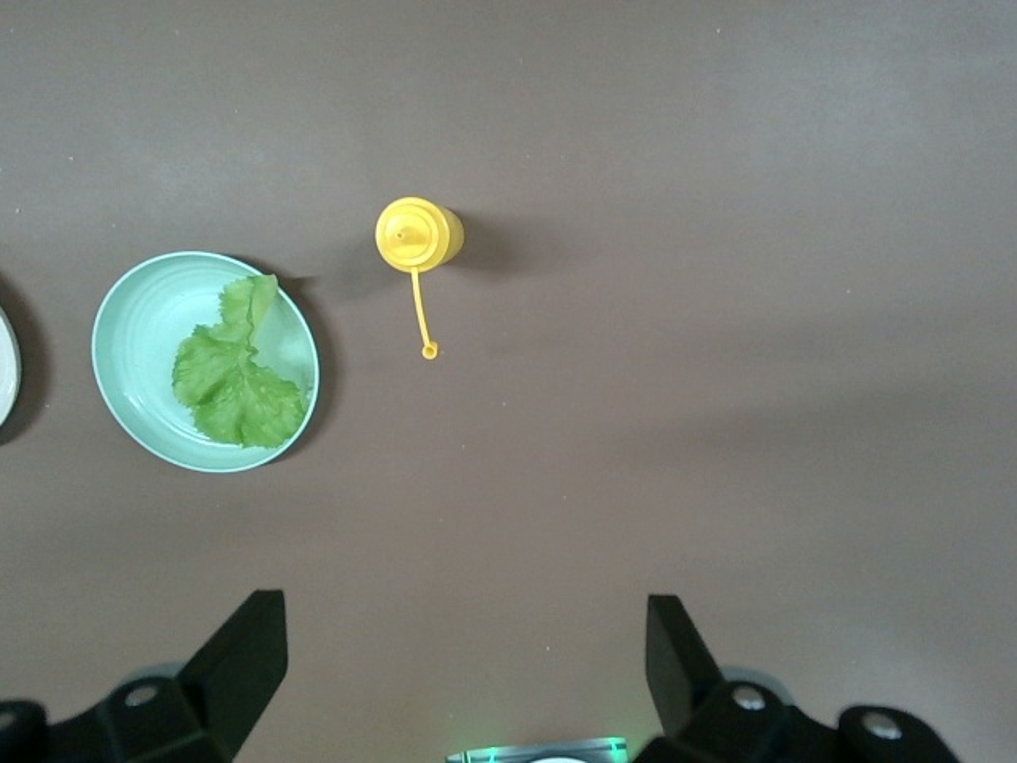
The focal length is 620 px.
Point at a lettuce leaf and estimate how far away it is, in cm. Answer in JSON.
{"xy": [239, 398], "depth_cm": 55.0}
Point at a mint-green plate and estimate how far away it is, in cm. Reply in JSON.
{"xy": [167, 294], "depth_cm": 53.8}
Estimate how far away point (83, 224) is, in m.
0.530
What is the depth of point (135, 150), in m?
0.515
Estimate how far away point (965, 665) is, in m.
0.633
